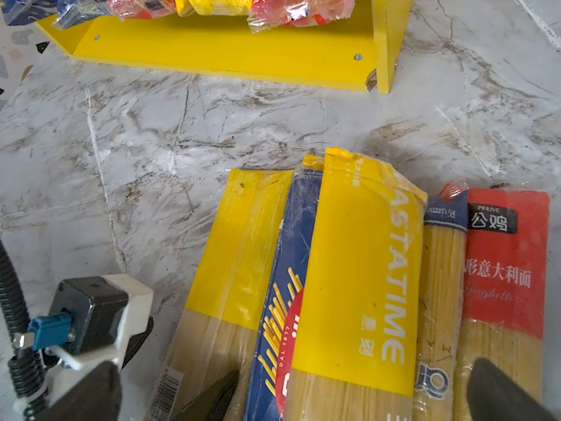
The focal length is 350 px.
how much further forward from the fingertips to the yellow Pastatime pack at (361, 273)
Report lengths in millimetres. Close to 125 mm.
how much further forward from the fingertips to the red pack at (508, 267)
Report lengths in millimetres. Close to 141 mm.
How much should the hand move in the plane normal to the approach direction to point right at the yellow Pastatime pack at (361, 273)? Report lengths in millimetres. You'd move 47 mm right and 77 mm down.
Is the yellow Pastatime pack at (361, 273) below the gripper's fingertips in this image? No.
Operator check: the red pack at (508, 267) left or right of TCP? Right, judging by the image.
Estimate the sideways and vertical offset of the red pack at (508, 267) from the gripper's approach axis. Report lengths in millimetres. Go 159 mm right and 87 mm down.
